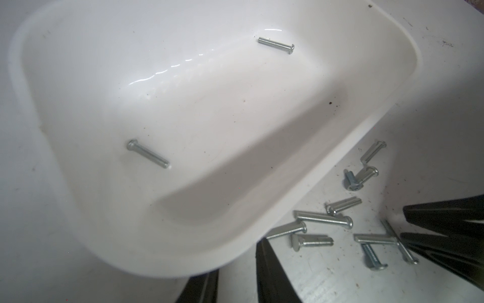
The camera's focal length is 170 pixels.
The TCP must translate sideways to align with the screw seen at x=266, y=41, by 3.2 cm right.
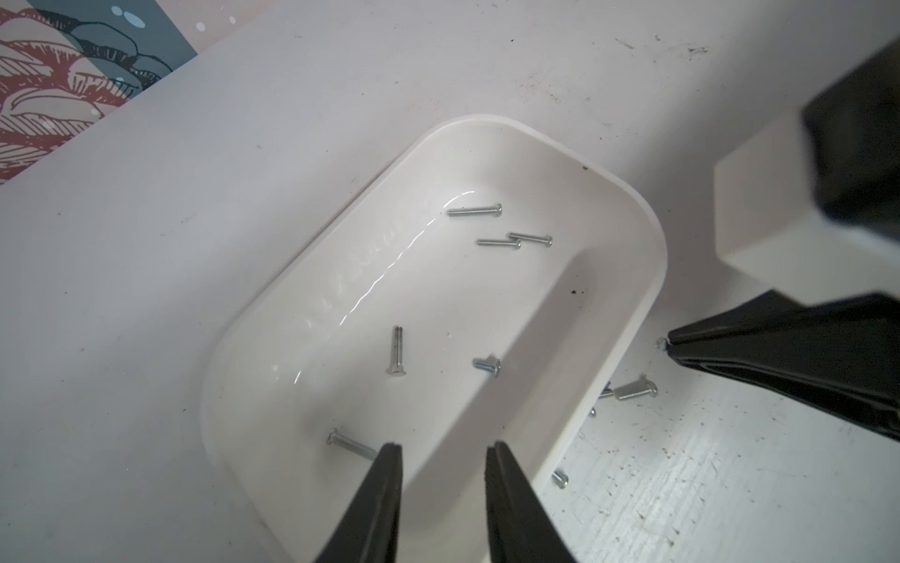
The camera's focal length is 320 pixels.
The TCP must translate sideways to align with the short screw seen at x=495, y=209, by 4.1 cm right.
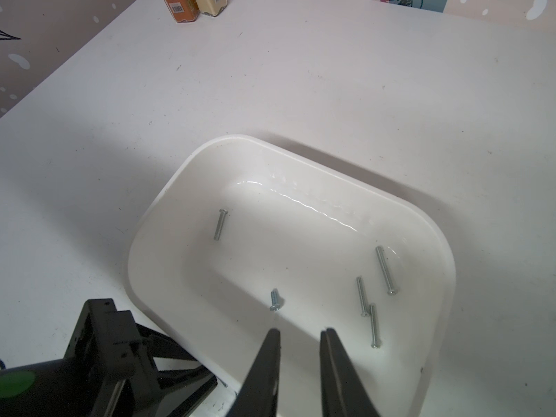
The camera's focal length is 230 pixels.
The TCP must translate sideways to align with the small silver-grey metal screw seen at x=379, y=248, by 8.3 cm right.
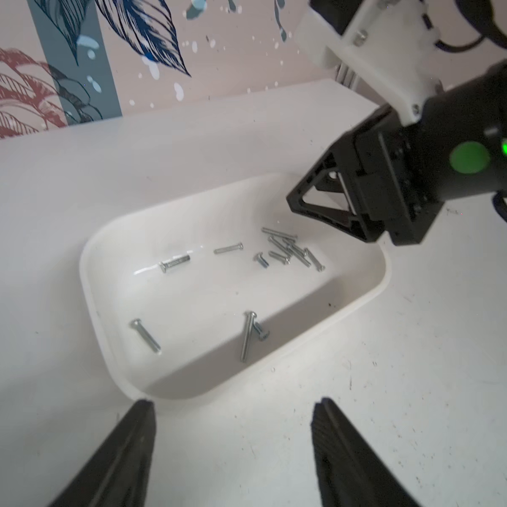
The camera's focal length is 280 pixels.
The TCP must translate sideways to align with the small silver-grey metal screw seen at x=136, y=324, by 8.8 cm left.
